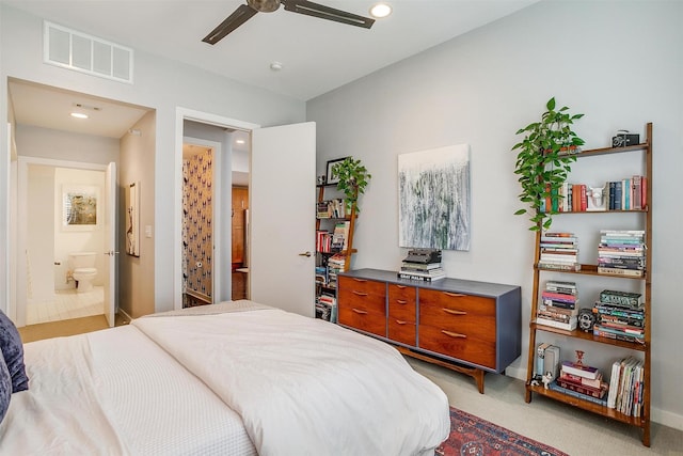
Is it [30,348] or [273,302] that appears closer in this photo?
[30,348]

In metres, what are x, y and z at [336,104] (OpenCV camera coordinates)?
(-0.05, -1.40, 4.04)

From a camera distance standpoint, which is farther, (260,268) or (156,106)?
(260,268)

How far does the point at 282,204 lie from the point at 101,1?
2118 millimetres

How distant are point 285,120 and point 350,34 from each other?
5.09ft

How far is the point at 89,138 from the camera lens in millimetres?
4801

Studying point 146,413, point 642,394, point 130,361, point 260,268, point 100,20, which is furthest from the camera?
point 260,268

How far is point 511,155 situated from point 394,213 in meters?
1.17

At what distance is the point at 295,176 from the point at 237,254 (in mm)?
4674

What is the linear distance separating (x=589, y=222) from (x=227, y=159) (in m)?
3.99

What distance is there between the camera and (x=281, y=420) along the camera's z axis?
1.11m

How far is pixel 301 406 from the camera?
1.19m

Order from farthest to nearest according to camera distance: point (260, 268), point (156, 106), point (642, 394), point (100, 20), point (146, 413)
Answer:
point (260, 268) > point (156, 106) > point (100, 20) > point (642, 394) > point (146, 413)

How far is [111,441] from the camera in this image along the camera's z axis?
955mm

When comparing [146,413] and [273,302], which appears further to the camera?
[273,302]

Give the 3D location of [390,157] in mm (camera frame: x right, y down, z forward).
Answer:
(475, -689, 3490)

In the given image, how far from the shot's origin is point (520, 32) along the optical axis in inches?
103

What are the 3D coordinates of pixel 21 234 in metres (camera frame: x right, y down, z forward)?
(-3.98, 0.08, 4.45)

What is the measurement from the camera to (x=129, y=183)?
4.41 meters

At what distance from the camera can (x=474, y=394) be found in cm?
246

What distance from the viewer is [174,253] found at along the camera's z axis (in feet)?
10.9

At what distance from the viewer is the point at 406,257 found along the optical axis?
3.25 meters

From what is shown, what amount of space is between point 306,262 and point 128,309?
8.48 feet
